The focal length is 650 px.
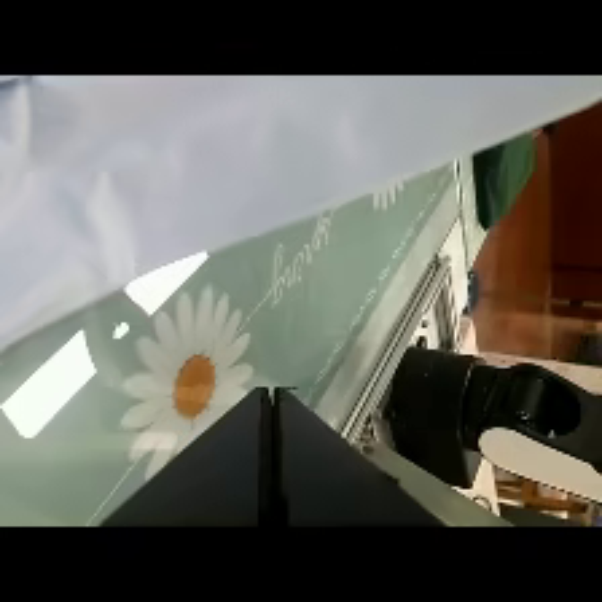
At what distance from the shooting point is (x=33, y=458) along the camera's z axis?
303 millimetres

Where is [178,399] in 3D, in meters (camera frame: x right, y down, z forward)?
(-0.061, 0.053, 0.389)

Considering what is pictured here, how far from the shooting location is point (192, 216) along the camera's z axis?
36.5 centimetres

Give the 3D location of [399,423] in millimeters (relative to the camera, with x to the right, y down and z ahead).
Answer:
(119, 113, 651)

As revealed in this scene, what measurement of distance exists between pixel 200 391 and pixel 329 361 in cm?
17.0

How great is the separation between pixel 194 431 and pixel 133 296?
0.104m

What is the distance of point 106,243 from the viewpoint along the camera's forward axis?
31.8 cm

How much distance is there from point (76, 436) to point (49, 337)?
55mm

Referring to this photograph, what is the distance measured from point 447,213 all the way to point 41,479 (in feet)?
1.918

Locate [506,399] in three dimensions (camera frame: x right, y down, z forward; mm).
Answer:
(206, 80, 587)

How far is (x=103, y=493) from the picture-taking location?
344 mm

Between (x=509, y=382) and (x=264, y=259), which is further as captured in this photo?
(x=509, y=382)

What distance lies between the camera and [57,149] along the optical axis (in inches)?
11.37

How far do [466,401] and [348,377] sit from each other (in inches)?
4.77

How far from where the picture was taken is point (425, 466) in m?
0.659

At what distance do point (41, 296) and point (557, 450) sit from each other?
17.47 inches

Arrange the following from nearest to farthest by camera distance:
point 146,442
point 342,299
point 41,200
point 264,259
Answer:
point 41,200 → point 146,442 → point 264,259 → point 342,299

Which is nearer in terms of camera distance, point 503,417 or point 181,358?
point 181,358

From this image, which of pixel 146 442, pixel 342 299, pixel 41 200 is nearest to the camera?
pixel 41 200

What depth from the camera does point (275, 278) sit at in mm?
465

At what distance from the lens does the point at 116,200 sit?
1.045 ft

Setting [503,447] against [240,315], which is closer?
[240,315]

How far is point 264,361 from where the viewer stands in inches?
18.32
